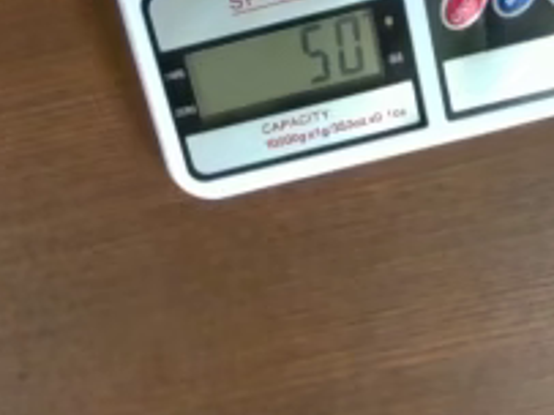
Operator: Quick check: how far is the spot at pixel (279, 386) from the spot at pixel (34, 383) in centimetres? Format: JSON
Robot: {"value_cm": 7.7}
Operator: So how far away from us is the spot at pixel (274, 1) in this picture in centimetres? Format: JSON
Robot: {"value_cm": 23.4}
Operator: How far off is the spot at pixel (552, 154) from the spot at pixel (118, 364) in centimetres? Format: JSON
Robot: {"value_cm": 14.9}
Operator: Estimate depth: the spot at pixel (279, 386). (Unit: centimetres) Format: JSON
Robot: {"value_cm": 28.5}
